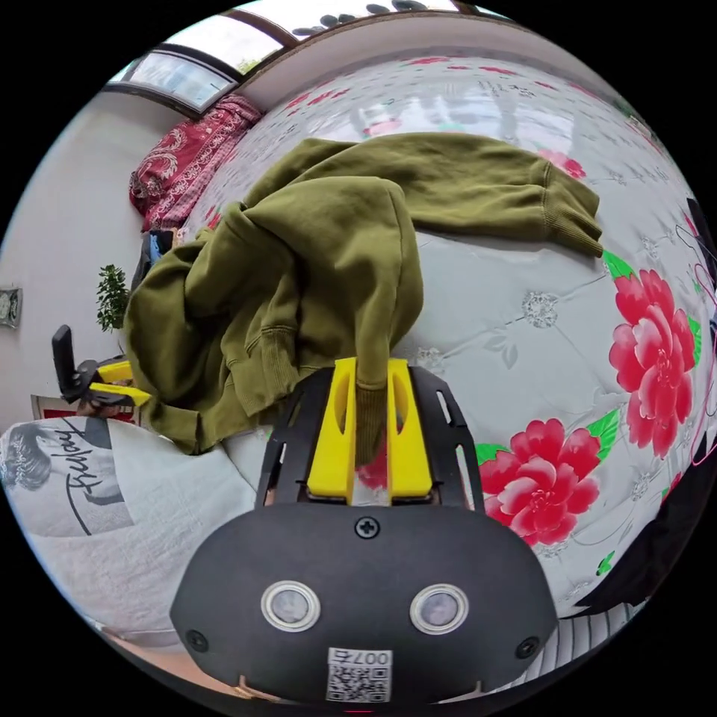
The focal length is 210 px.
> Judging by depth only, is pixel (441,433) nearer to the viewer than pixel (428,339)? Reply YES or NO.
YES
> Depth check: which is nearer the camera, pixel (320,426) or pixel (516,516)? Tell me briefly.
Pixel (320,426) is nearer.
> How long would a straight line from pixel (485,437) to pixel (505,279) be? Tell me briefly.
My estimate is 11.4 cm.
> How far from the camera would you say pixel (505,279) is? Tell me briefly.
I'd say 12.5 cm.
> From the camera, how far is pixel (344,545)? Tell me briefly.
4.1 cm.
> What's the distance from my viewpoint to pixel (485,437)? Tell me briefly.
Looks like 12.3 cm.
